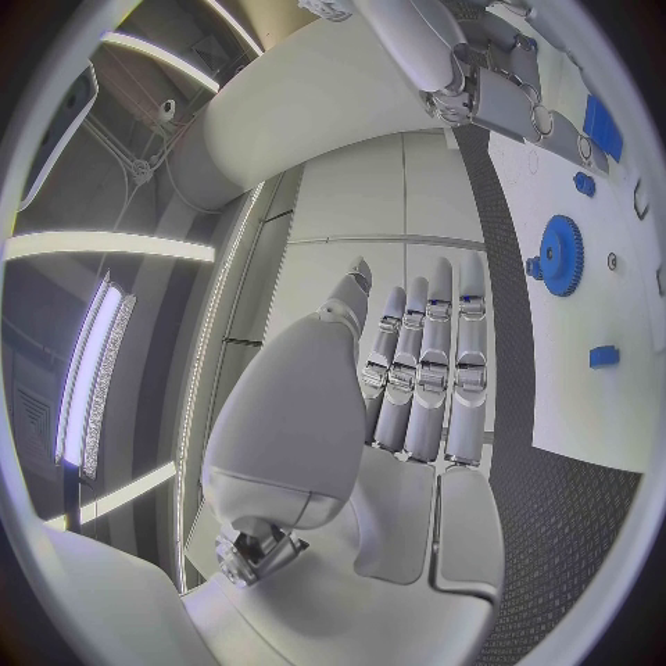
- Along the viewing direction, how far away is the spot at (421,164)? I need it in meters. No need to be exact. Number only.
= 1.0
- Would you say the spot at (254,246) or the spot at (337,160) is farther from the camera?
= spot at (254,246)
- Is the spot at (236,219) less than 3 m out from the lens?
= Yes.
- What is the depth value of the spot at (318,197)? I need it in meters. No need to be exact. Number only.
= 1.3
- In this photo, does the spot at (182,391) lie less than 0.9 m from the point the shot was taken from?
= No.
